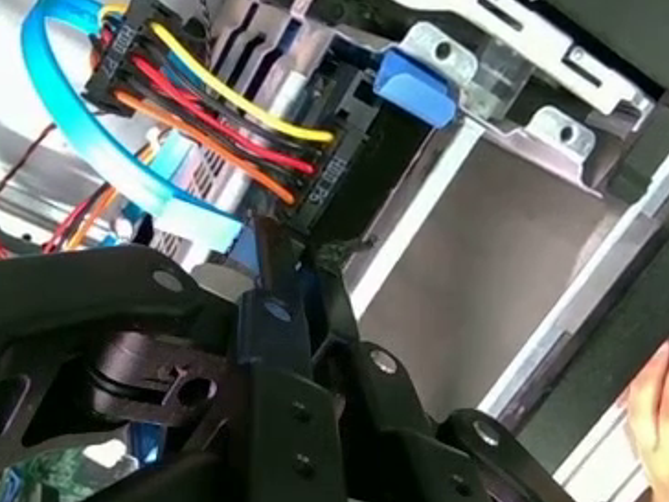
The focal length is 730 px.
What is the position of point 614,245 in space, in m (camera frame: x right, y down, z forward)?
(0.063, -0.001, 0.176)

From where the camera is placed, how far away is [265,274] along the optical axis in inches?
5.24

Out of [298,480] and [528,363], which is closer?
[298,480]

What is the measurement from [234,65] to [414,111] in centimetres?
8.5

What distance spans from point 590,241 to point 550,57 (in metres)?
0.051

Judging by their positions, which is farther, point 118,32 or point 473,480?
point 118,32

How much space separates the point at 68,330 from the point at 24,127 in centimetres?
22.4

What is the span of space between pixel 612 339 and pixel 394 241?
55 mm

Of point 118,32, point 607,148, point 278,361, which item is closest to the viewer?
point 278,361

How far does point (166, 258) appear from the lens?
117mm

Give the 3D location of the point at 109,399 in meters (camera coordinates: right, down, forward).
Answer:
(-0.034, 0.023, 0.107)

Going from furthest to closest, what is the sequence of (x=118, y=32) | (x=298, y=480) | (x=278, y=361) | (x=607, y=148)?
(x=607, y=148) → (x=118, y=32) → (x=278, y=361) → (x=298, y=480)

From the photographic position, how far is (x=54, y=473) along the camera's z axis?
327 millimetres

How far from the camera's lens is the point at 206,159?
0.200 m

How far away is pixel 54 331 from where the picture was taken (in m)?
0.087

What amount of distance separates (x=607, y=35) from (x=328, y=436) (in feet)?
0.330

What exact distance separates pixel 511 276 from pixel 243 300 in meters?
0.121

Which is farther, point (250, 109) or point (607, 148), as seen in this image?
point (607, 148)

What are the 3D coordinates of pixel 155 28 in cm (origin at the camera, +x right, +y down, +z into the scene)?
(-3.6, -4.4, 14.6)

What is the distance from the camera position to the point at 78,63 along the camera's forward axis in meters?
0.282

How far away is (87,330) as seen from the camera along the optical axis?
0.308 feet

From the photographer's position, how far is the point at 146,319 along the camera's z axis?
104 millimetres

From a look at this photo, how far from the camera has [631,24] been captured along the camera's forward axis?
0.149 meters
